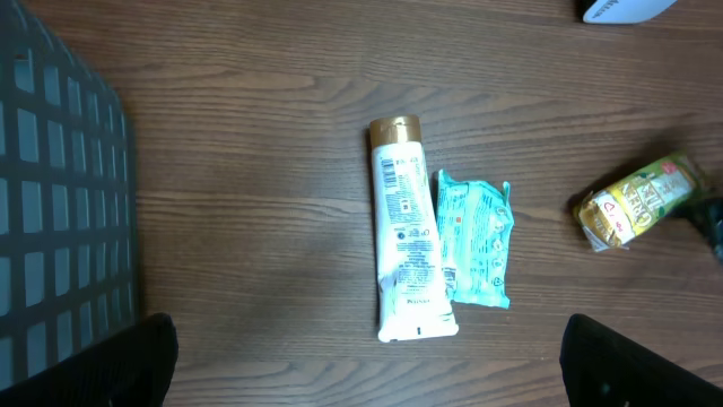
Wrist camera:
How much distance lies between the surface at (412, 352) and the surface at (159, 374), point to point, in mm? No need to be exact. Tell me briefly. Around 318 mm.
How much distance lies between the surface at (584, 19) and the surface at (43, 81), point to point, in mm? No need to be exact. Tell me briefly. Around 482 mm.
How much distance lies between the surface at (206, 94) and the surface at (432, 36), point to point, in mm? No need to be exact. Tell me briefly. Around 237 mm.
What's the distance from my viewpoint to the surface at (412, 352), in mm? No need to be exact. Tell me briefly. Its depth is about 371 mm.
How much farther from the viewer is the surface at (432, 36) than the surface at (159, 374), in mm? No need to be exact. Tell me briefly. I'd say 295 mm.
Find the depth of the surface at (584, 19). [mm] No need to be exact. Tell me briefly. Estimated at 397 mm.
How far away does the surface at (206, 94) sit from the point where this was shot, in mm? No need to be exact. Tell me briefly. It's 354 mm away.
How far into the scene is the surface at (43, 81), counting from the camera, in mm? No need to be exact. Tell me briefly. 202 mm or so.
